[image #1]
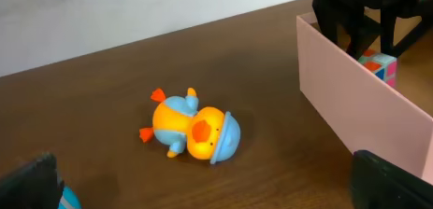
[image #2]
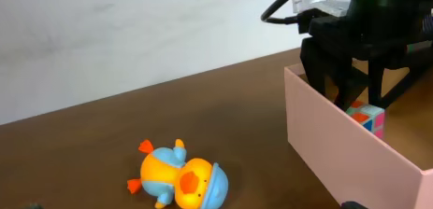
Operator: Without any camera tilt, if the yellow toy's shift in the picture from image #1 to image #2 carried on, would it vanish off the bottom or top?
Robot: bottom
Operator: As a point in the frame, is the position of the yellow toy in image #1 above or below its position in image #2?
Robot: above
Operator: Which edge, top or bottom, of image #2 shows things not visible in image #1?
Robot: top
